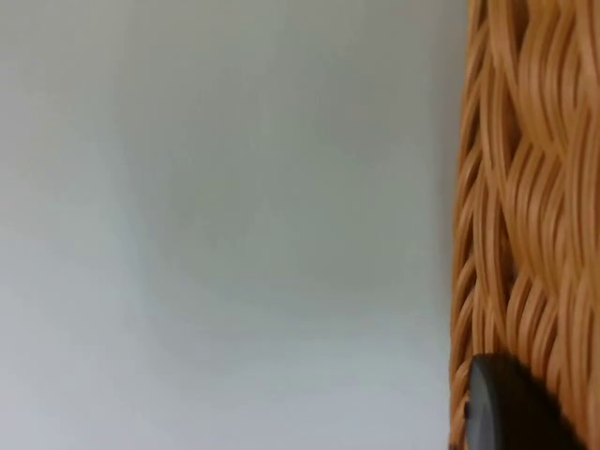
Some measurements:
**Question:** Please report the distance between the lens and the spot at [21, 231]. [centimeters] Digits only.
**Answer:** 23

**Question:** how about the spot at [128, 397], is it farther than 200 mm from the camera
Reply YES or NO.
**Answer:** YES

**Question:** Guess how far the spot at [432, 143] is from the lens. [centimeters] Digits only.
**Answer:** 26

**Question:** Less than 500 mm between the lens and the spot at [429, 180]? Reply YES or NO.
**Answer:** YES

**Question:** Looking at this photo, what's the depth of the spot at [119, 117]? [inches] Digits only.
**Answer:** 9

